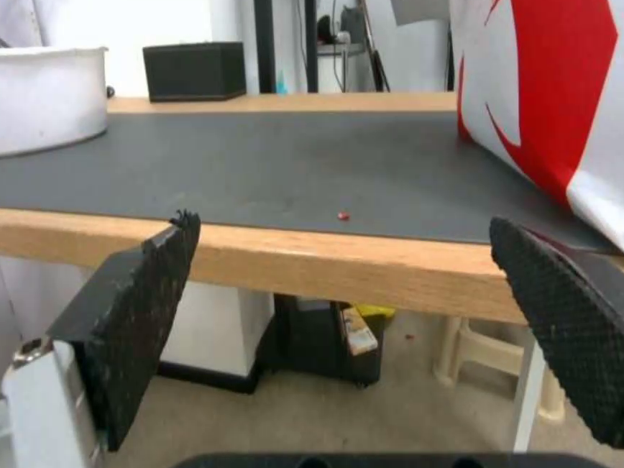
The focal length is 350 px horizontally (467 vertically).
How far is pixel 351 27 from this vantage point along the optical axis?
267.3 cm

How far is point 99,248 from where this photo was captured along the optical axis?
27.1 cm

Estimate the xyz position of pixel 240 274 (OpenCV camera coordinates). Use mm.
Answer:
(-48, 20, 241)

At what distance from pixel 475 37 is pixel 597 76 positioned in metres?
0.099

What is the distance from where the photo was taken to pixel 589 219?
0.193 meters

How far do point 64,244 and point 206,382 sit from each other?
107.1cm

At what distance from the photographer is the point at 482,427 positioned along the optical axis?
43.11 inches

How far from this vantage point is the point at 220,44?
76.9 cm

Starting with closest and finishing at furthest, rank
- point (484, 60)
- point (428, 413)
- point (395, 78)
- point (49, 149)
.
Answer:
point (484, 60), point (49, 149), point (428, 413), point (395, 78)

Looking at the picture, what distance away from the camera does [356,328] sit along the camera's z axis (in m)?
1.306

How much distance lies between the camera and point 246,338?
1.197 metres

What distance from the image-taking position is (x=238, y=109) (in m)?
0.685

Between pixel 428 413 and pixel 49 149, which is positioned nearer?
pixel 49 149

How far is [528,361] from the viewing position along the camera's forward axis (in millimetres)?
841

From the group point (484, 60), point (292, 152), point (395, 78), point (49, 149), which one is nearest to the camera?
point (484, 60)

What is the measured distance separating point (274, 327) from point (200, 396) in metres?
0.311

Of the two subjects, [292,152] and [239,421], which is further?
[239,421]

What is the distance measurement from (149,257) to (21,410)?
38mm

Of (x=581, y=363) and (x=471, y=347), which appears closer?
(x=581, y=363)

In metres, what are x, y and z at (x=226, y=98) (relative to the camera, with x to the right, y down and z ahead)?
(-0.195, -0.234, 0.804)

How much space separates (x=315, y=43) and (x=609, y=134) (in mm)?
1469

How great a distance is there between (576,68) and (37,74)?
1.717 feet

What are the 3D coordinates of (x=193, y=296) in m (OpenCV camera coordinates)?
(-0.391, 0.155, 1.173)
